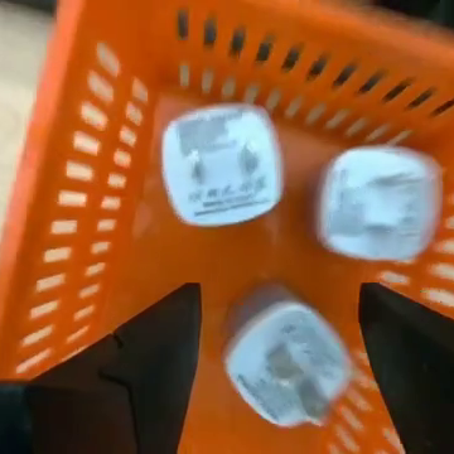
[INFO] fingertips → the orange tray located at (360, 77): 0.06 meters
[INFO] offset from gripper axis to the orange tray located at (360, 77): right 0.02 meters; up 0.06 meters
